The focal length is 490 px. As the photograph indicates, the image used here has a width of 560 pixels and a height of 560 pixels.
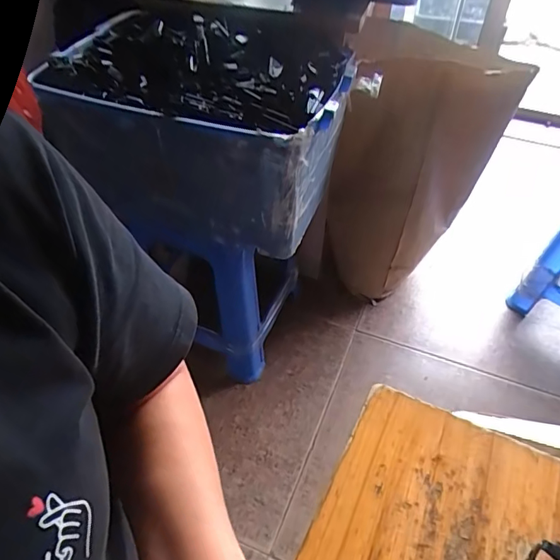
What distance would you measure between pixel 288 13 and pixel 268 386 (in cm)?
82.0

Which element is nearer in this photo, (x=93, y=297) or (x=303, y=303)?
(x=93, y=297)

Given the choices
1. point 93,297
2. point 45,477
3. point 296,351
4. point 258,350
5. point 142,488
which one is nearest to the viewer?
point 45,477

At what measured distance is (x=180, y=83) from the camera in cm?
74.7

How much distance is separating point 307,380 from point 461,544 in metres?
0.937

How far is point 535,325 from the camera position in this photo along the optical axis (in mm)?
1379

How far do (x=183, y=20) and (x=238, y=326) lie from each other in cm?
60.2

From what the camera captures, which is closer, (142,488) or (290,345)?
(142,488)

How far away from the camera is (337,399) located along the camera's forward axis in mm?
1271

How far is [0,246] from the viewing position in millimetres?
198

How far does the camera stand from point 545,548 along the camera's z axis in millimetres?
295

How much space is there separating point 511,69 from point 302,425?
95.3cm

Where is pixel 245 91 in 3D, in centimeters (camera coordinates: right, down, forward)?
(-5.4, -29.1, 74.9)

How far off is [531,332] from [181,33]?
1181 millimetres

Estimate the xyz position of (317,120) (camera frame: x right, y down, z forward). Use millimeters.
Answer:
(55, -233, 710)

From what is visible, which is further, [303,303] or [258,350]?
[303,303]

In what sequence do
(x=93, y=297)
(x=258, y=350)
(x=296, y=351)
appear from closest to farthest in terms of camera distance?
1. (x=93, y=297)
2. (x=258, y=350)
3. (x=296, y=351)

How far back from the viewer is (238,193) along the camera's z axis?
806 mm

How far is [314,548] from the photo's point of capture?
0.305 meters

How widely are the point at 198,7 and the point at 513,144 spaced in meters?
1.679

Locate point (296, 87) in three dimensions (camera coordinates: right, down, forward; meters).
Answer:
(0.025, -0.283, 0.718)

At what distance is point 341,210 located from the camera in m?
1.325

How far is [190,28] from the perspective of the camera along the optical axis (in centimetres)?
80.5
